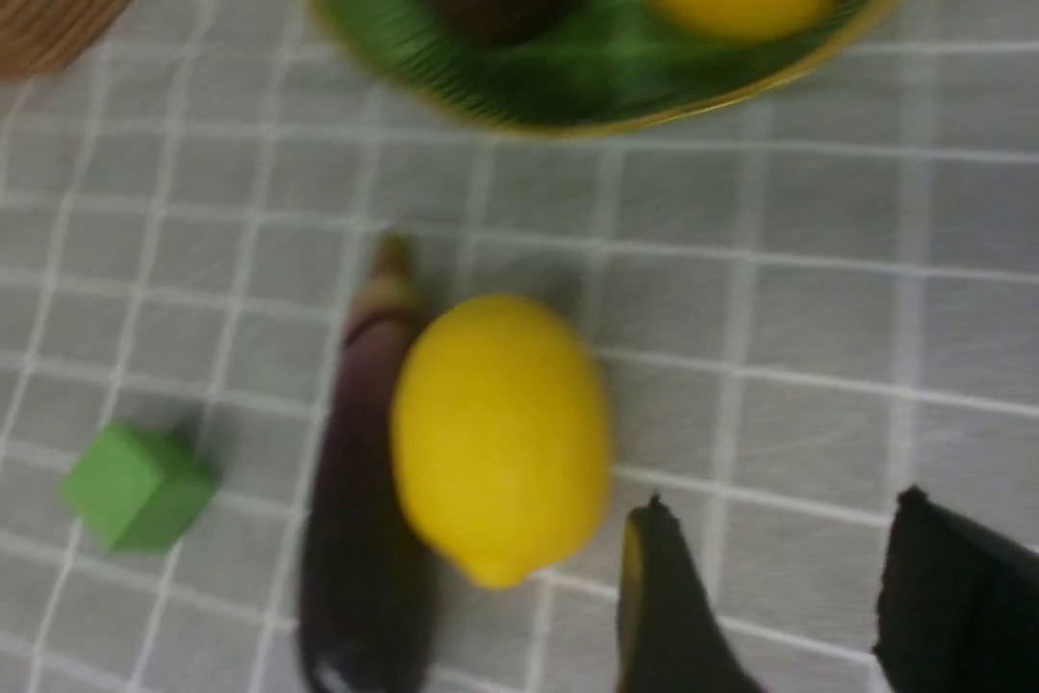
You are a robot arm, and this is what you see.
### In terms of actual physical length, which is longer, the lemon near (502, 429) or the green cube near (139, 489)?
The lemon.

### The green cube near (139, 489) doesn't move. Which way, right or left, does the lemon near (502, 429) need to travel in the image to reach it?
Left.

### Considering only the vertical axis of the image, is the lemon near (502, 429) down or up from the purple eggplant near (366, 574)?
Up.

